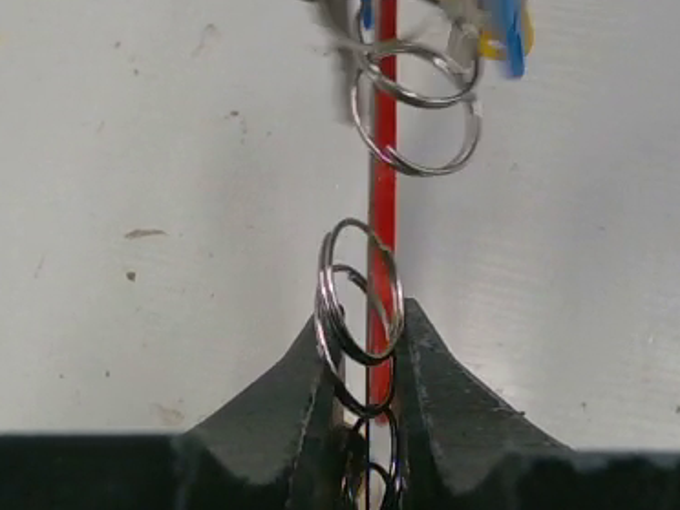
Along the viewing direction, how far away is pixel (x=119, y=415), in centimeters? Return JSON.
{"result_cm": 24.8}
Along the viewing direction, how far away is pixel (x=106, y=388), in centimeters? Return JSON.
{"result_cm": 25.2}
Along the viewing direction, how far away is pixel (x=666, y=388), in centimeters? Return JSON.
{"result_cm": 22.3}
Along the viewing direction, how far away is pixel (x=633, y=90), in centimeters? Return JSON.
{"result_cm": 25.6}
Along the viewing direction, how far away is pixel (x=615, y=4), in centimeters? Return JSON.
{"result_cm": 26.8}
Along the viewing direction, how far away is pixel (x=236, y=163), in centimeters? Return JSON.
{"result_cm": 27.1}
